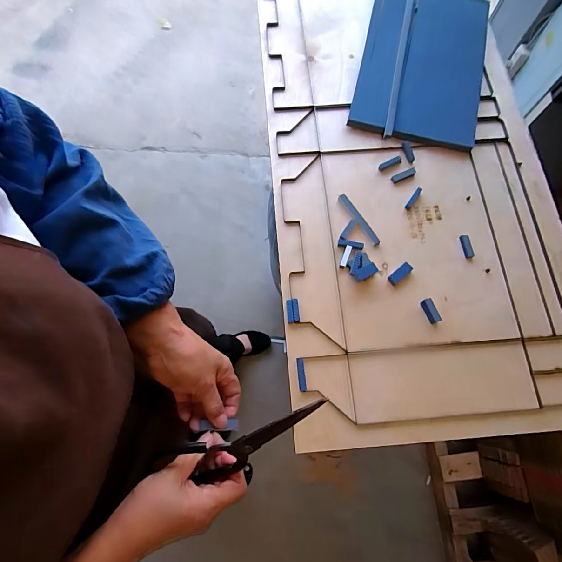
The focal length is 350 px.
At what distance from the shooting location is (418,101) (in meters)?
0.710

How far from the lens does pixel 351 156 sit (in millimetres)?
620

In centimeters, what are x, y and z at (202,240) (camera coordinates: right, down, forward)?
(-35.4, -18.2, 156.9)

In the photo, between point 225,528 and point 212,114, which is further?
point 212,114

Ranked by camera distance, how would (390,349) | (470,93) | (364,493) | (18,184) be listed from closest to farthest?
(18,184), (390,349), (470,93), (364,493)

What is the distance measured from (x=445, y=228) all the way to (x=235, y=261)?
3.429ft

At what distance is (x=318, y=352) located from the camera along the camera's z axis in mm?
515

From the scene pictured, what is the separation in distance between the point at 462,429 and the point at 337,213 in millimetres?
370

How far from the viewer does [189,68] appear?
193.9cm

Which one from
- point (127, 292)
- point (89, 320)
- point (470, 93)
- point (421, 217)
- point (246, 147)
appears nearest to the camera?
point (89, 320)

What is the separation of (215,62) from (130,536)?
2.195m

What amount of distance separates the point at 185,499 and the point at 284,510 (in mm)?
1163

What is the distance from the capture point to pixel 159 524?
1.019 ft

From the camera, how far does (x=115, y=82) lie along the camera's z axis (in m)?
1.861

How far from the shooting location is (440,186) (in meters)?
0.601

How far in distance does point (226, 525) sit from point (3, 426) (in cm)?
143.5

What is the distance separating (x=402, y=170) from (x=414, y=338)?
0.958ft

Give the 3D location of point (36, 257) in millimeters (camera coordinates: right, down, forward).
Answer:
(-157, -15, 223)

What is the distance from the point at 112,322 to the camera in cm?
30.5

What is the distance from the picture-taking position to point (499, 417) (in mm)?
487

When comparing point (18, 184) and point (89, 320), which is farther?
point (18, 184)

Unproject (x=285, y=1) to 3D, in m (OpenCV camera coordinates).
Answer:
(0.010, -0.603, 0.749)

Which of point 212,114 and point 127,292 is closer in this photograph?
point 127,292
